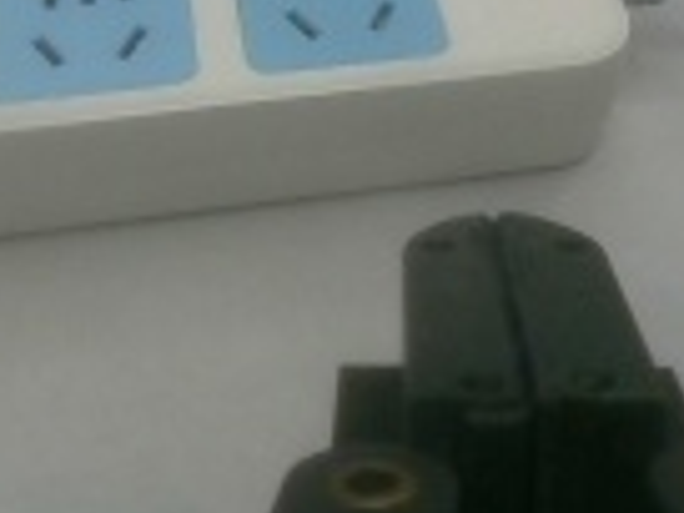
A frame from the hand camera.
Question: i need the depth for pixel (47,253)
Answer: About 19.6 centimeters

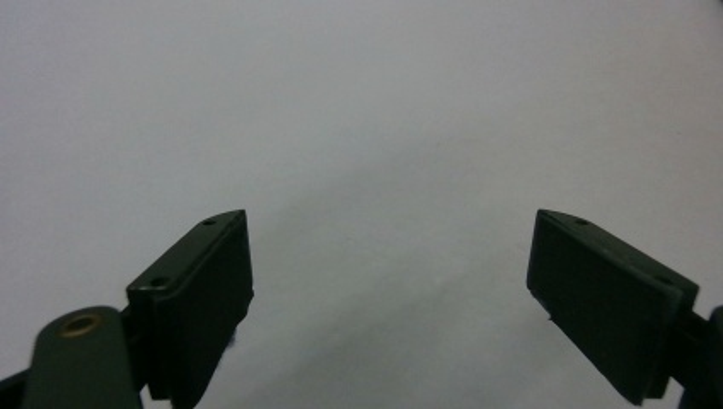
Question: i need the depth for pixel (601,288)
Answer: About 7.5 centimeters

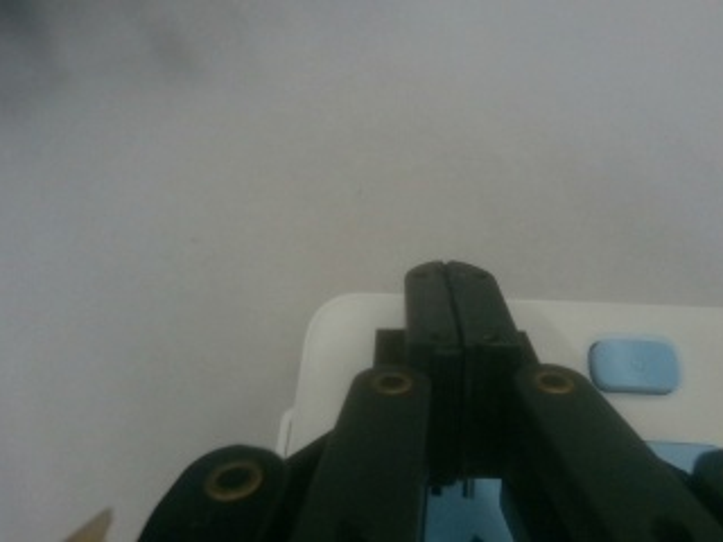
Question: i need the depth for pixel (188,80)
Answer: About 19.7 centimeters

